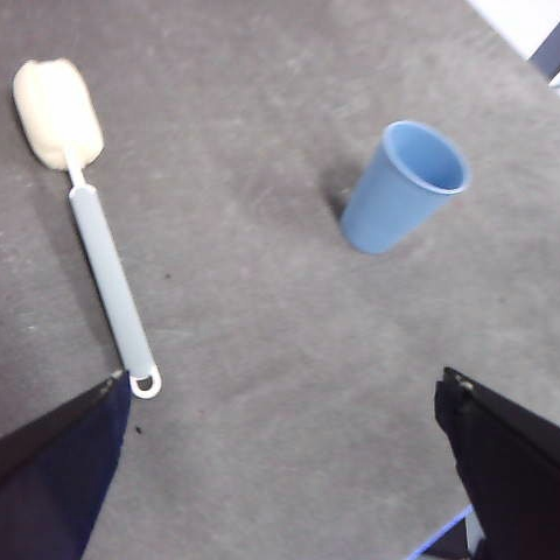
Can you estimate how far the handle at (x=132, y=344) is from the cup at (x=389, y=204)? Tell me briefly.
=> My estimate is 24.4 centimetres.
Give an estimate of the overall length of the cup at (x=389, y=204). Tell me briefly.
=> Roughly 12.3 centimetres at its longest.
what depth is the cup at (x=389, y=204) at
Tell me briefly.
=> 45.9 centimetres or so.
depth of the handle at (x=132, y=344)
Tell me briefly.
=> Approximately 35.1 centimetres.
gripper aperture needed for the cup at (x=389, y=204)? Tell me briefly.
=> Maybe 7.2 centimetres.
